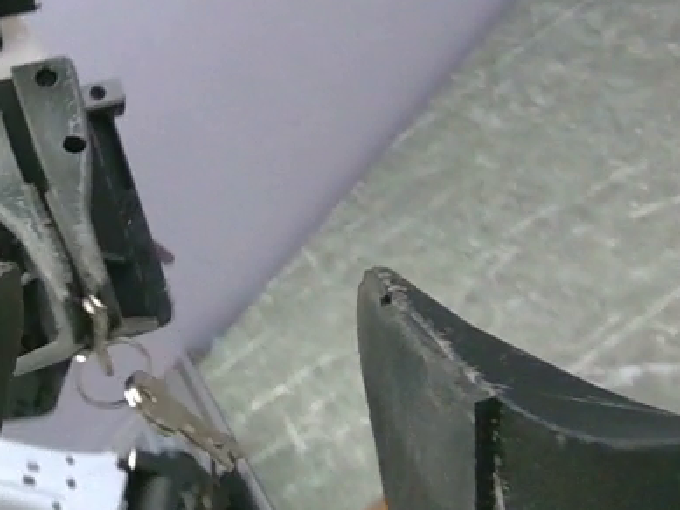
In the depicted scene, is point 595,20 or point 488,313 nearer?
point 488,313

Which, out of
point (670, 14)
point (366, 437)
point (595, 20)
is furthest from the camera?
point (595, 20)

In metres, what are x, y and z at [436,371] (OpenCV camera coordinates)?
(0.011, 0.014, 0.095)

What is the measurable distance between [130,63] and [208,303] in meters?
0.287

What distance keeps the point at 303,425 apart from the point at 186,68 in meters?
0.363

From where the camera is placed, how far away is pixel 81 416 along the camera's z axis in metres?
0.848

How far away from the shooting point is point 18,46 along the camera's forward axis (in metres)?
0.270

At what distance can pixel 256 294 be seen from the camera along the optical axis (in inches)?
33.89

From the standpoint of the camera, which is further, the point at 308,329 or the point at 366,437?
the point at 308,329

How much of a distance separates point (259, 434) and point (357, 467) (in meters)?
0.130

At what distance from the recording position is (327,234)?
0.839 meters

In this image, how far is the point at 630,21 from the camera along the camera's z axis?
73.1cm

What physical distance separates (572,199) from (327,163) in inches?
11.60

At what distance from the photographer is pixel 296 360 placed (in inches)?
29.68

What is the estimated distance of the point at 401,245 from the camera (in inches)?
29.67

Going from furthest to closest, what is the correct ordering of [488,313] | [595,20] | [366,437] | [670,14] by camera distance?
[595,20]
[670,14]
[488,313]
[366,437]

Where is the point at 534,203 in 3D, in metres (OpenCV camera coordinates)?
(0.162, -0.045, 0.677)

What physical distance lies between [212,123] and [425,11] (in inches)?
10.70

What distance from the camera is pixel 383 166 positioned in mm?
843

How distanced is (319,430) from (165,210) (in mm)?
280

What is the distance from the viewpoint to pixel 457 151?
2.561ft

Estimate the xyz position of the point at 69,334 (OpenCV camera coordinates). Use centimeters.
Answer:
(-6.6, 2.0, 18.1)

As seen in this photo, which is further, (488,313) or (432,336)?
(488,313)
